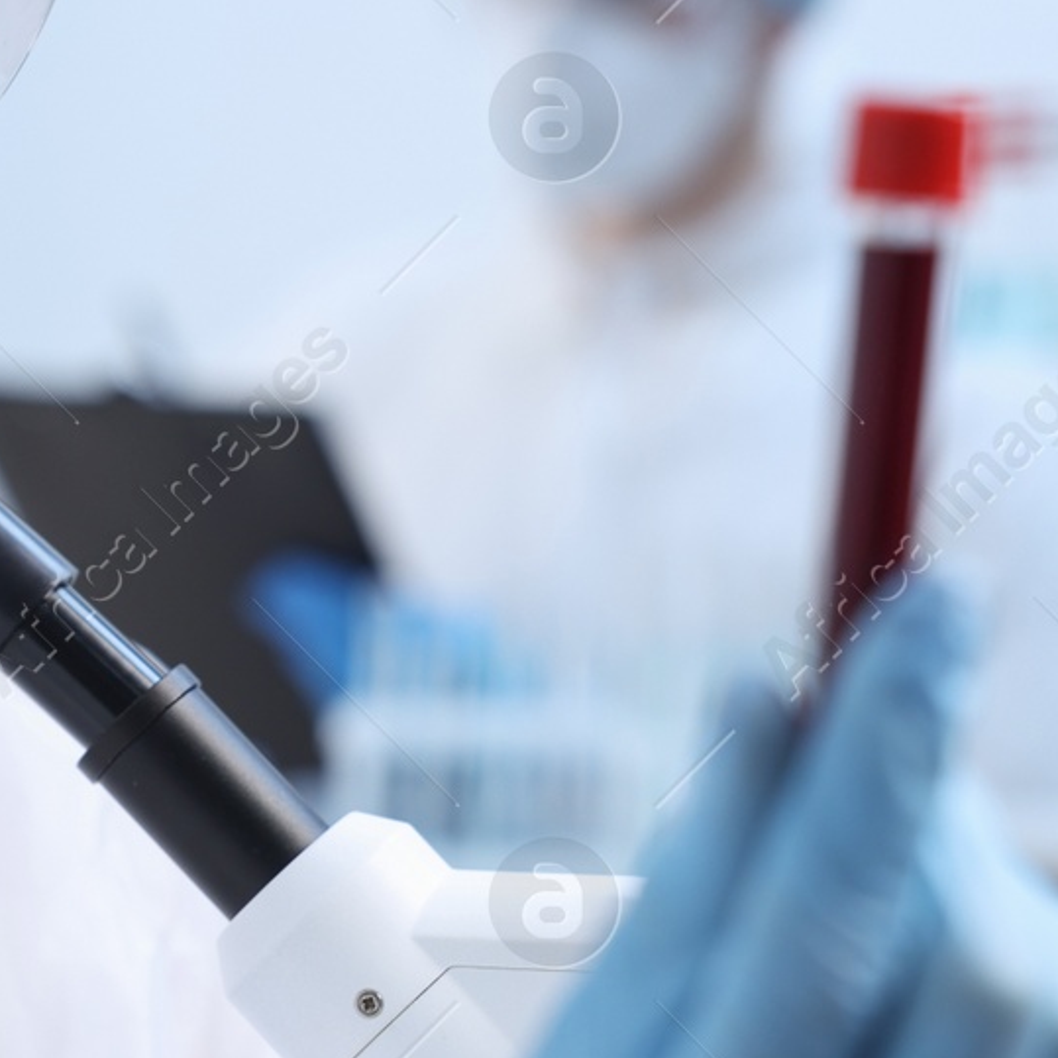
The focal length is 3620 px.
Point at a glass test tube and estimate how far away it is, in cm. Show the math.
Pixel: (890, 338)
Edges: (833, 652), (921, 106)
Apparent span = sqrt((921 - 833)^2 + (652 - 106)^2) = 553 px
Physical span: about 7.8 cm
Depth = focal length * physical span / apparent span = 3620 * 7.8 / 553 = 51.1 cm
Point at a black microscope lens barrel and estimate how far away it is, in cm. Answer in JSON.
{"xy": [101, 693], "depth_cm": 63.9}
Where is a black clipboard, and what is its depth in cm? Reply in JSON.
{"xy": [179, 527], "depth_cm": 140.3}
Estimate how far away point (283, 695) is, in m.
1.46
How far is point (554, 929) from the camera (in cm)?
60.2
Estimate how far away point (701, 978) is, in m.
0.51
